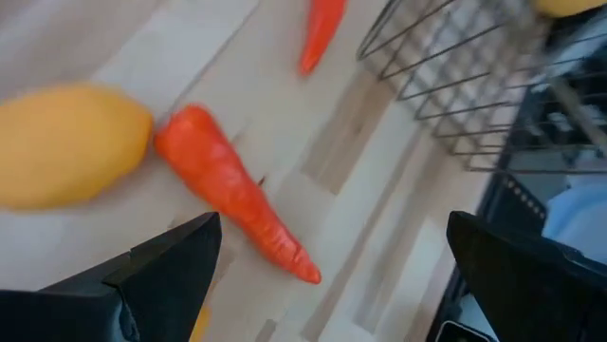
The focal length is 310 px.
spatial distance the carrot at 232,194 to the spot at pixel 65,26: 5.5 inches
the carrot at 232,194 z-depth: 7.0 inches
the spot at pixel 24,289 depth (from camera): 6.3 inches
range to the spot at pixel 65,26: 7.0 inches
the spot at pixel 395,93 z-depth: 10.9 inches
the spot at pixel 396,87 distance to camera: 11.0 inches
